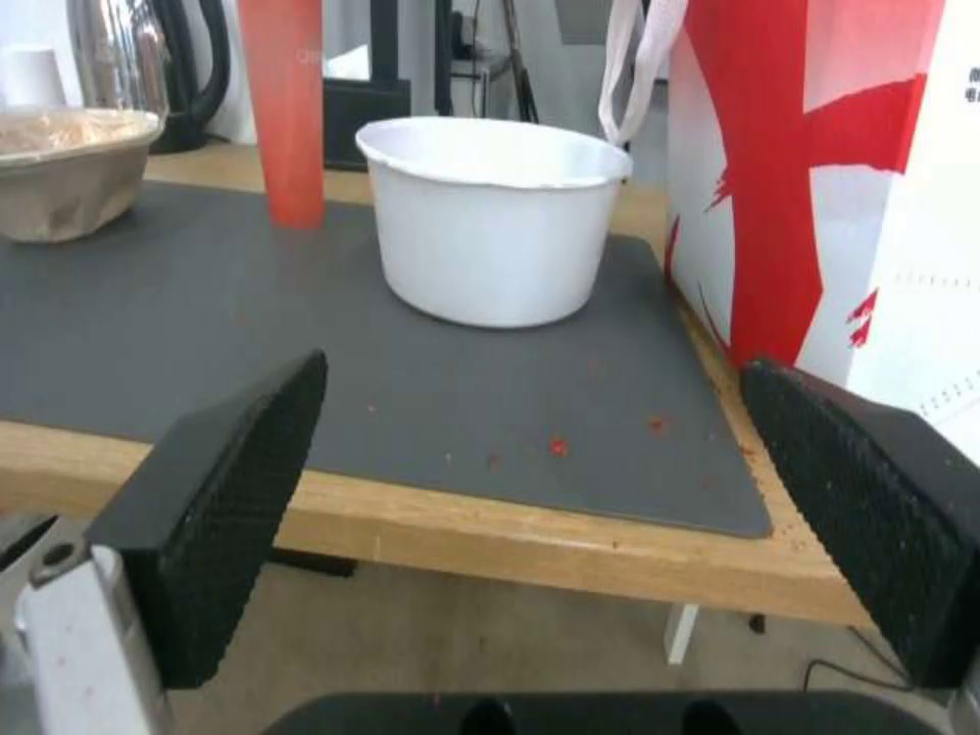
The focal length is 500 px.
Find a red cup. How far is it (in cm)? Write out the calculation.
Location: (281, 29)
Endpoints: (254, 114), (321, 113)
Span in the image = √((321 - 254)² + (114 - 113)²) = 67 px
Real span ≈ 6.4 cm
Depth = focal length × real span / span in the image = 500 × 6.4 / 67 = 47.8 cm
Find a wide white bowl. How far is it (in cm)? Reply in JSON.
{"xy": [495, 207], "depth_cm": 32.8}
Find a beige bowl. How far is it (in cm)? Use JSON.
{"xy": [72, 164], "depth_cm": 41.9}
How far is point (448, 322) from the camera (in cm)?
38.4
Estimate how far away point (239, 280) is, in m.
0.417
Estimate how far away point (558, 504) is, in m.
0.238
